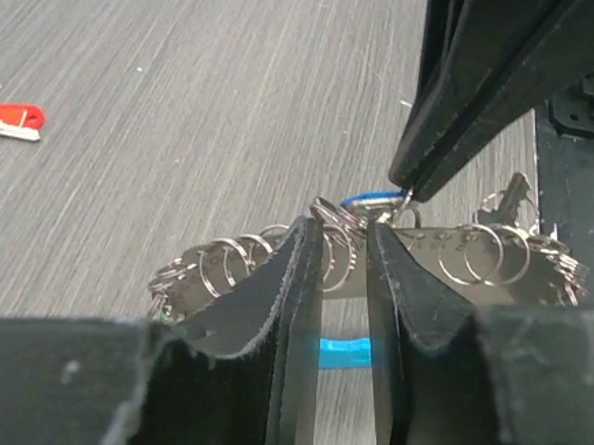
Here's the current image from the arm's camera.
Input: Numbering them 1 and 2 from the right in this photo, which gets number 1, the blue strip at (x=352, y=353) or the red key at (x=13, y=114)?
A: the blue strip B: the red key
Output: A: the blue strip
Input: To bring the red key at (x=13, y=114) to the middle of the view, should the image content be dragged left or right?
A: right B: left
Output: A: right
